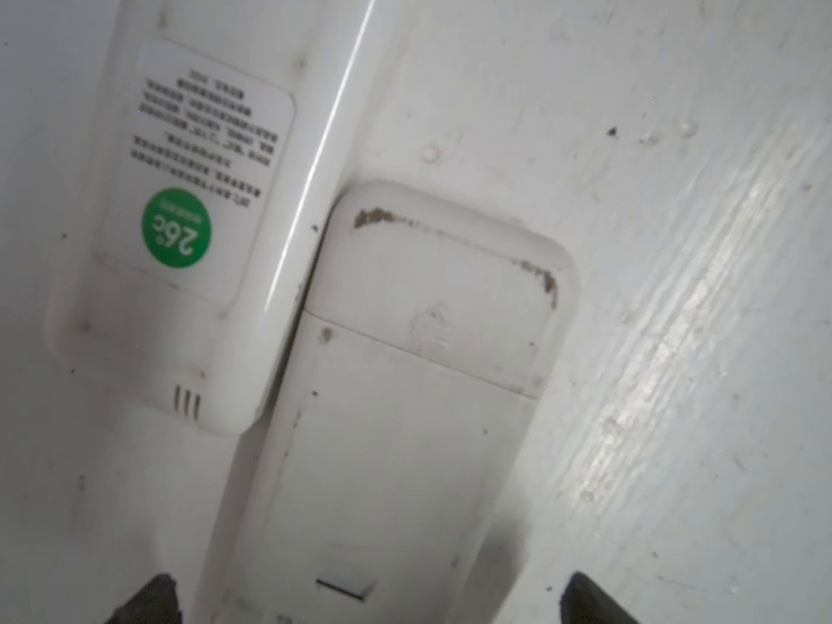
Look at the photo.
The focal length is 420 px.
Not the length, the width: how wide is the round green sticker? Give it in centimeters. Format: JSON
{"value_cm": 1.5}

